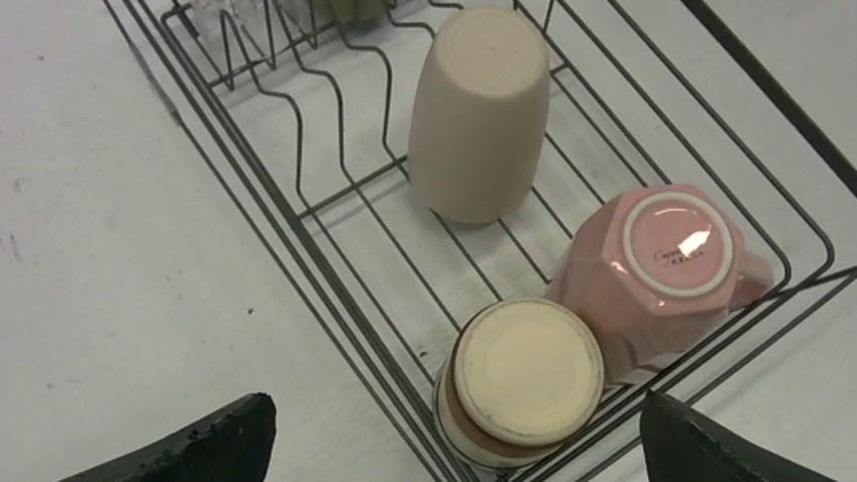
Panning a tight window horizontally from the beige cup at (482,92) toward the pink cup at (657,267): is that a pan to the left or right? -> right
Is a left pan the correct fix for the pink cup at (657,267) being off-centre? -> no
